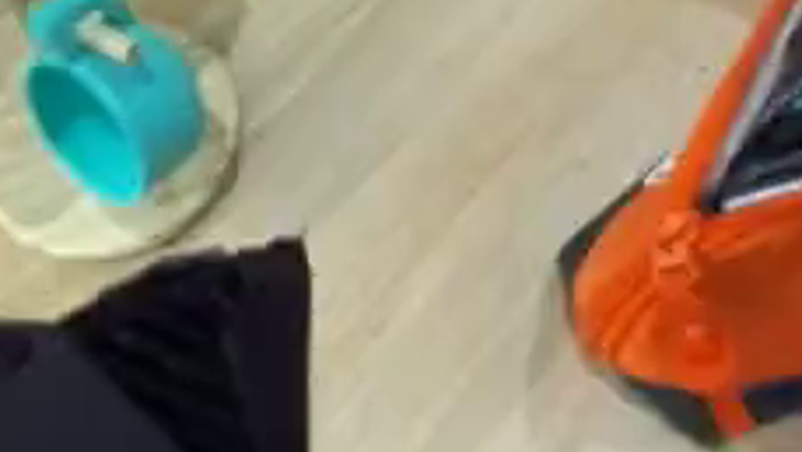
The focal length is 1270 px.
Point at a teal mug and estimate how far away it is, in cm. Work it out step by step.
Position in the image: (117, 106)
Edge pixels: (32, 5), (173, 170)
Span in the image = √((173 - 32)² + (170 - 5)²) = 217 px
Physical span ≈ 6.6 cm
Depth = focal length × physical span / span in the image = 1270 × 6.6 / 217 = 38.6 cm
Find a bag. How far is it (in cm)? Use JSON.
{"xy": [723, 271], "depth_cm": 32.8}
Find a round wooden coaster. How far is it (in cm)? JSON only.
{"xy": [47, 211], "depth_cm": 46.4}
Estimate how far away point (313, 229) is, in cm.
44.8
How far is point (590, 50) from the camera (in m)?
0.459
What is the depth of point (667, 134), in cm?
43.8
